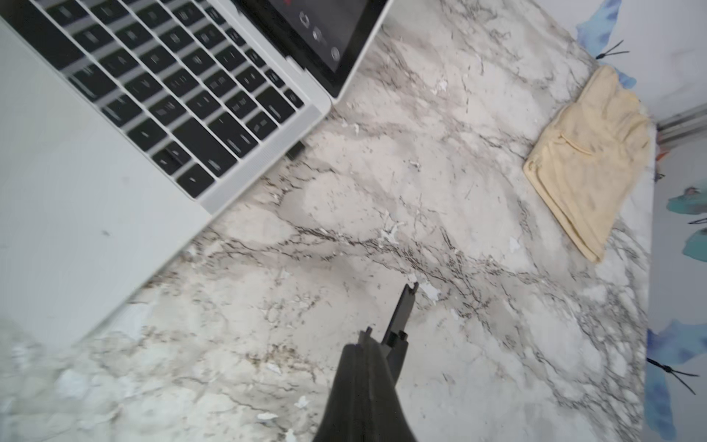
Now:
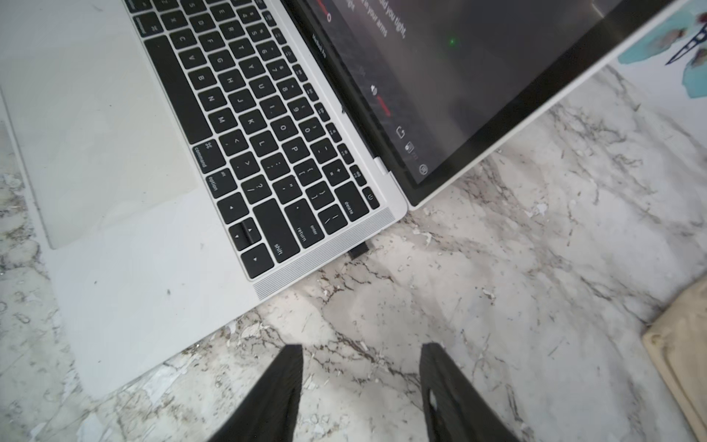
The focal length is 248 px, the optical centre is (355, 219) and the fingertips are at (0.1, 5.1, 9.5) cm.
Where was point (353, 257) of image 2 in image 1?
[293, 159]
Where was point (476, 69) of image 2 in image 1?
out of view
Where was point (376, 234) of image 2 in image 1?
[308, 132]
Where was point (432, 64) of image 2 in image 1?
out of view
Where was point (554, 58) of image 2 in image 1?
out of view
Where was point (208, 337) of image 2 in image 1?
[169, 266]
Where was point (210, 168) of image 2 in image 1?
[101, 97]
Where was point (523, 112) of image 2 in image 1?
out of view
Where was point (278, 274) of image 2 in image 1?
[221, 189]
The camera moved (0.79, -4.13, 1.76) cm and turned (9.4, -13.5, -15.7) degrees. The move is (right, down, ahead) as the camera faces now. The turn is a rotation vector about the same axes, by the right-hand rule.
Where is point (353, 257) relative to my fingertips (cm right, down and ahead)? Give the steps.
Match in image 1: (293, 159)
Lens distortion: small, but non-square pixels can throw off triangulation
Depth by eye ≈ 17.0 cm
Right of the camera ≈ -0.1 cm
Down from the camera ≈ 2.4 cm
From the fingertips = (right, down, depth) - fingertips = (-0.1, 2.4, 17.0) - (0.1, 5.1, 9.5) = (-0.2, -2.7, 7.5) cm
Would closing now pinch that exact spot? no
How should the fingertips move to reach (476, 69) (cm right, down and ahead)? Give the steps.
Match in image 1: out of view, so can't triangulate
Depth by eye ≈ 12.0 cm
Right of the camera ≈ 5.9 cm
Down from the camera ≈ -6.8 cm
From the fingertips = (right, down, depth) - fingertips = (5.9, -6.8, 12.0) - (0.1, 5.1, 9.5) = (5.8, -11.9, 2.5) cm
Would closing now pinch that exact spot? no
